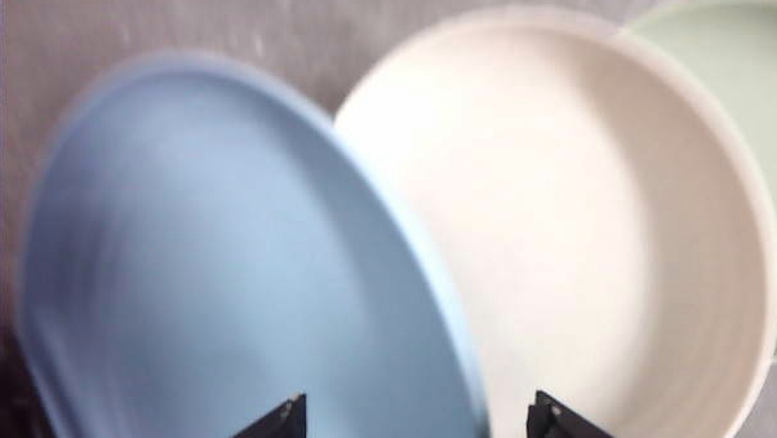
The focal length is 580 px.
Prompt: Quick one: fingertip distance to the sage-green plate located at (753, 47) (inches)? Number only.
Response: 11.5

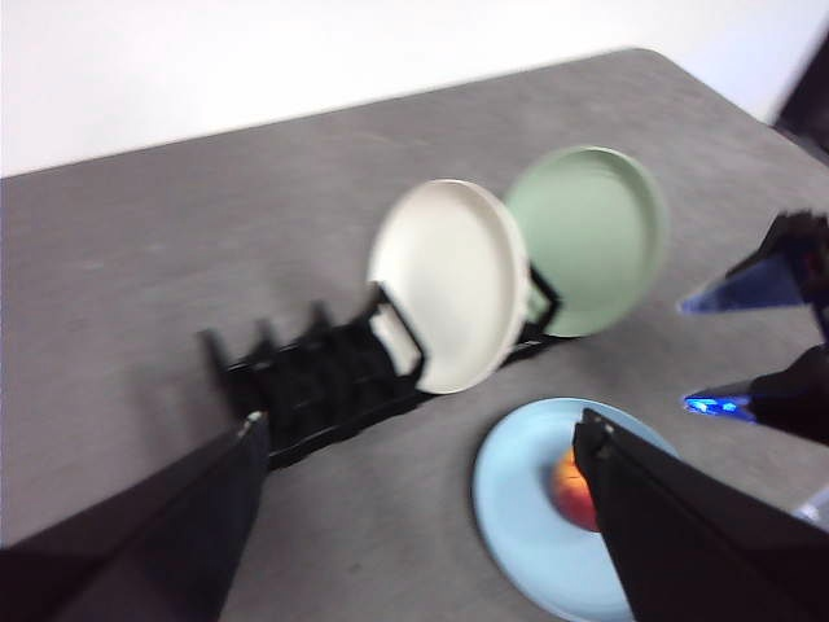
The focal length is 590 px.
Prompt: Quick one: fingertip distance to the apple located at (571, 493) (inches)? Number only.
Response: 15.5

